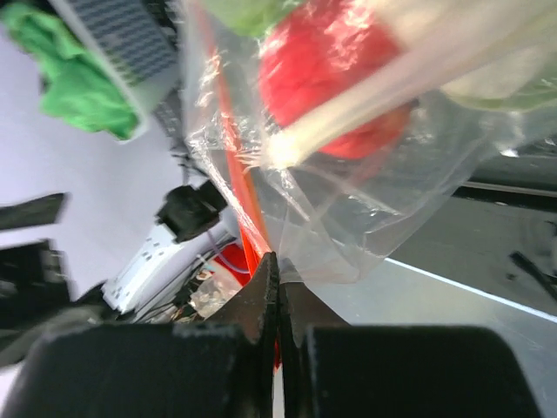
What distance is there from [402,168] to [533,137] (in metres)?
0.103

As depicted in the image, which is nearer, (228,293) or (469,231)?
(469,231)

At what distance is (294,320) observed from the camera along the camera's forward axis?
7.6 cm

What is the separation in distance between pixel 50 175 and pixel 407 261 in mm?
751

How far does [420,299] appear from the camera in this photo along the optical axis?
17.45 inches

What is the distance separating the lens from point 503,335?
1.196ft

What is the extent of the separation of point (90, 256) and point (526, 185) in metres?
0.875

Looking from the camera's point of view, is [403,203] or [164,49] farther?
[164,49]

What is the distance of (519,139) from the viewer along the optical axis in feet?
0.721

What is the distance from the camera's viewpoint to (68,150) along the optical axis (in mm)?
749

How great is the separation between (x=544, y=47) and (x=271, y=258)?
0.182m

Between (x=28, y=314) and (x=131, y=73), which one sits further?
(x=131, y=73)

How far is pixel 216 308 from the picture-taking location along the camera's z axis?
1.064 metres

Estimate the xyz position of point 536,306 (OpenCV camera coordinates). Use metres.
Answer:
(0.226, 0.084, 0.300)

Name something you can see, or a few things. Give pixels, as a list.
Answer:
- strip (246, 192)

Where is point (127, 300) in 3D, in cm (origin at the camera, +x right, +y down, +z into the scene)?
(-28.3, 16.1, 62.0)

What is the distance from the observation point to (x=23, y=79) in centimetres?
67.8

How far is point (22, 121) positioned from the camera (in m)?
0.691
